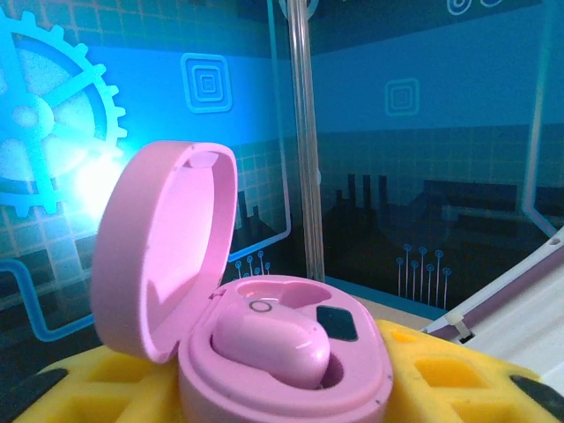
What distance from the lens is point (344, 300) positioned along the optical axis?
0.288ft

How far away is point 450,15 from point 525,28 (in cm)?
12.8

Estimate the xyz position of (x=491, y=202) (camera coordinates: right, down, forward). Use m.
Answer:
(0.411, -0.017, 0.667)

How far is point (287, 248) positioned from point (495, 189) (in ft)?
1.669

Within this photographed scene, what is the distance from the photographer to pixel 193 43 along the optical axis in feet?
2.206

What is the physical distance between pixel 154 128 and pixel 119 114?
6.6 centimetres

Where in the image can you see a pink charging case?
(256, 398)

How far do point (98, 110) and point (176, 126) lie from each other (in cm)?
14.4

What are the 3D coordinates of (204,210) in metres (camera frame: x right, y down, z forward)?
(-0.019, 0.000, 0.085)

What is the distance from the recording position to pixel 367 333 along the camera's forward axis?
2.84 inches

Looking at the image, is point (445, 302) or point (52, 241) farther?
point (445, 302)

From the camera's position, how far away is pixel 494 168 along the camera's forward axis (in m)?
0.649

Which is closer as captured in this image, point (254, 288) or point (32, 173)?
point (254, 288)

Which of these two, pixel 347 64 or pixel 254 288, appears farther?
pixel 347 64

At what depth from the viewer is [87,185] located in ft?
1.847

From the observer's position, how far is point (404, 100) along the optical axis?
730 millimetres

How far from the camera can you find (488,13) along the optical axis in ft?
1.943

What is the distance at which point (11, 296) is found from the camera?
1.645 feet
